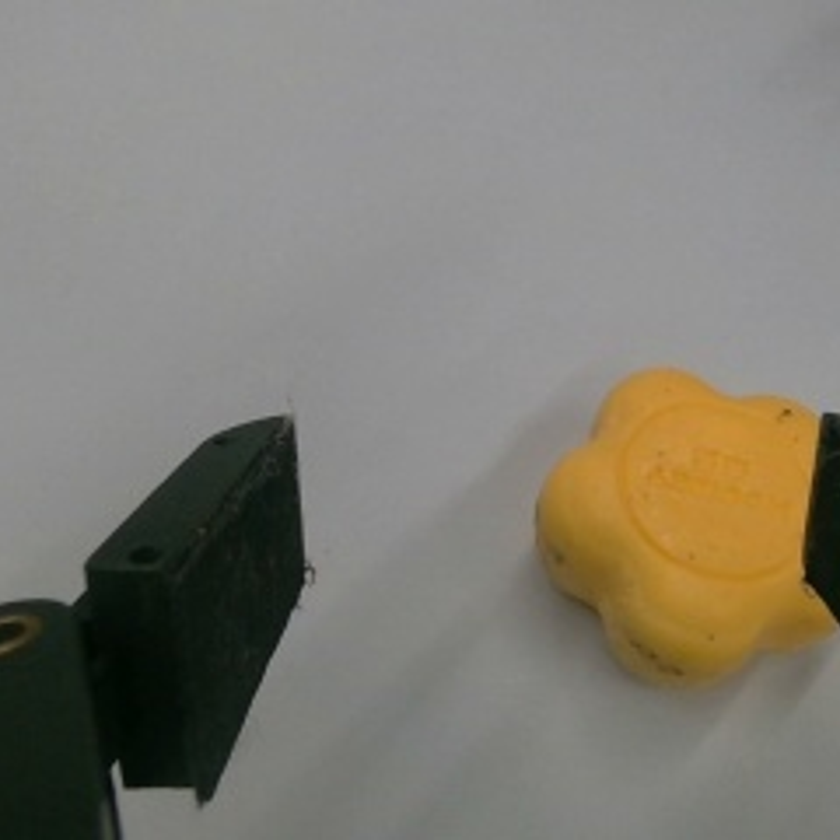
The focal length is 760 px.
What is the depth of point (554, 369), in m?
0.203
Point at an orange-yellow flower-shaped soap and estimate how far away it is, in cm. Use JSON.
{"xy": [694, 526], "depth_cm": 14.2}
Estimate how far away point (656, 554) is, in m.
0.139
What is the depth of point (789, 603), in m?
0.139
